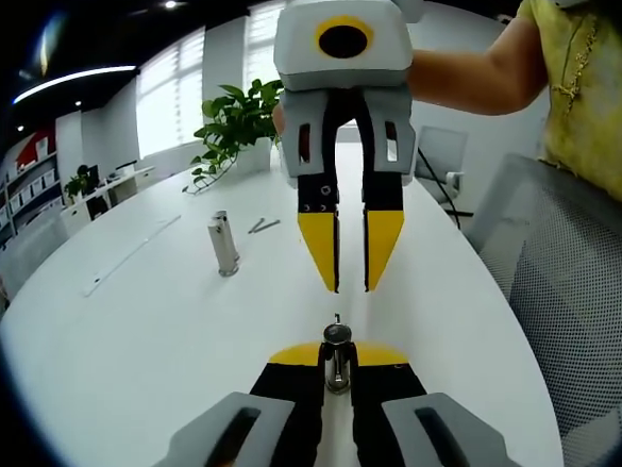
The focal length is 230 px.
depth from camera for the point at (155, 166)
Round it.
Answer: Around 291 centimeters.
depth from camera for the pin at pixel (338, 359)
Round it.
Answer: Around 10 centimeters.
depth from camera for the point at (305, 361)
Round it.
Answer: Around 8 centimeters.
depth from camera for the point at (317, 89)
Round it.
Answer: Around 12 centimeters.
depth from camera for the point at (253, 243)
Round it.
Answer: Around 32 centimeters.
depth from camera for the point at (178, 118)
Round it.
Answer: Around 254 centimeters.
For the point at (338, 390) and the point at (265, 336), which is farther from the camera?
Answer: The farther one is the point at (265, 336).
